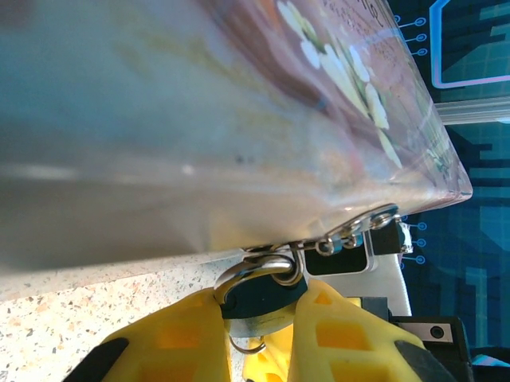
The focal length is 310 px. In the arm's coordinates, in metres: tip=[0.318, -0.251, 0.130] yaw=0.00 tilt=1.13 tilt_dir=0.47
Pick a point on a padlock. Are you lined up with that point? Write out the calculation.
Padlock: pixel (256, 296)
Spot straight below the gripper: (259, 304)
Offset right in the picture ~ -0.008 m
Offset up in the picture ~ 0.006 m
Picture right, in the arm's axes = (cos(yaw), sin(yaw)) = (cos(0.00), sin(0.00)) = (1.000, 0.000)
Picture up, in the arm's axes = (-sin(yaw), cos(yaw)) = (0.000, 1.000)
Move = offset right * picture right + offset up * picture up = -0.008 * (1.000, 0.000) + 0.006 * (0.000, 1.000) = (-0.008, 0.006) m
Target = tip + move = (0.318, -0.251) + (-0.008, 0.006) = (0.310, -0.245) m
Length of the move = sqrt((-0.008)**2 + 0.006**2) = 0.010 m
Lined up (within 0.02 m)? 0.010 < 0.02, so yes
